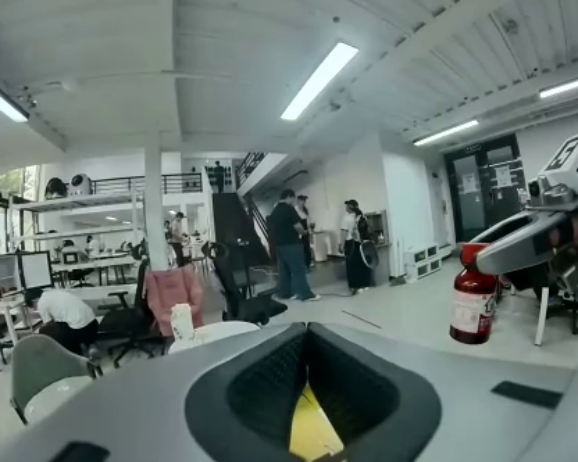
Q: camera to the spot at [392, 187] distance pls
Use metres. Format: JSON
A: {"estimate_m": 3.44}
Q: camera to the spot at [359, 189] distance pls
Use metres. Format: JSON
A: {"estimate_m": 3.95}
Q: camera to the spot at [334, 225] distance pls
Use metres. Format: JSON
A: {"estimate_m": 4.73}
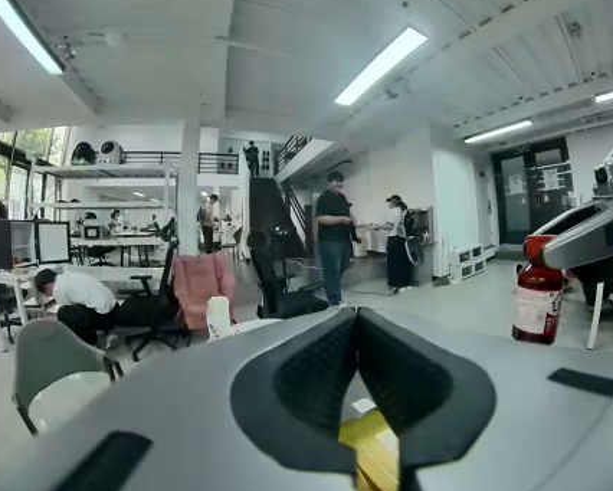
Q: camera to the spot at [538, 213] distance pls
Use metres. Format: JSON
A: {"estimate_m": 3.06}
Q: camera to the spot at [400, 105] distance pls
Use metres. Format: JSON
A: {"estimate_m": 2.55}
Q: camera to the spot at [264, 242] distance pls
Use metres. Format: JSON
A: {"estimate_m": 1.82}
